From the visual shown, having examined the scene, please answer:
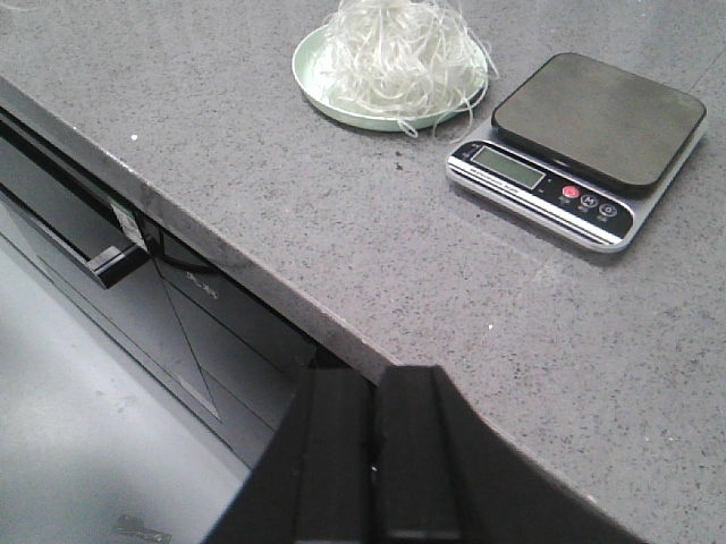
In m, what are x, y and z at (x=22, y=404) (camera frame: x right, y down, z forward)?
(-0.721, 0.311, 1.205)

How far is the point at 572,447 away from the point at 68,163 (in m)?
0.549

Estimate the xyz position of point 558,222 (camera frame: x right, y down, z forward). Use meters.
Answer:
(0.141, -0.025, 0.396)

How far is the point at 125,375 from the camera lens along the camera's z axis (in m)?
1.248

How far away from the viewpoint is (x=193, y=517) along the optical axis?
1061mm

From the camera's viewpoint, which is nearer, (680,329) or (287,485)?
(287,485)

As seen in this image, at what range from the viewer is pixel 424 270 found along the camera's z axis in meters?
0.394

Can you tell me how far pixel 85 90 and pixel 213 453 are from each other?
823 mm

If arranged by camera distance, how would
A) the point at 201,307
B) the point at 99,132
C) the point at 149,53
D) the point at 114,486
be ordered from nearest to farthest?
1. the point at 99,132
2. the point at 149,53
3. the point at 201,307
4. the point at 114,486

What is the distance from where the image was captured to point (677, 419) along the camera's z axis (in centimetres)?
32.4

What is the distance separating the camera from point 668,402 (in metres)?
0.331

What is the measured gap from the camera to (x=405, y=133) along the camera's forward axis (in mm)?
494

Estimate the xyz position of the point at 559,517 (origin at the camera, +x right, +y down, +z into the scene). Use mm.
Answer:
(24, 31, 68)

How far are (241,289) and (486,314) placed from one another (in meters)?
0.234

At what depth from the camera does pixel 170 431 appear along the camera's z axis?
1.167 meters

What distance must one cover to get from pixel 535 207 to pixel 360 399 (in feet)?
1.108

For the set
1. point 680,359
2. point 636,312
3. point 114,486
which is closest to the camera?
point 680,359

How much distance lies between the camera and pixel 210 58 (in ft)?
1.869

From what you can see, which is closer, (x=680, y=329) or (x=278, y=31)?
(x=680, y=329)

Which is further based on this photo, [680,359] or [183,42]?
[183,42]

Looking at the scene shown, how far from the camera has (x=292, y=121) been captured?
1.652 feet

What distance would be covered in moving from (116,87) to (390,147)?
0.270 m

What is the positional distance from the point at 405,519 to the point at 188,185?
0.411m
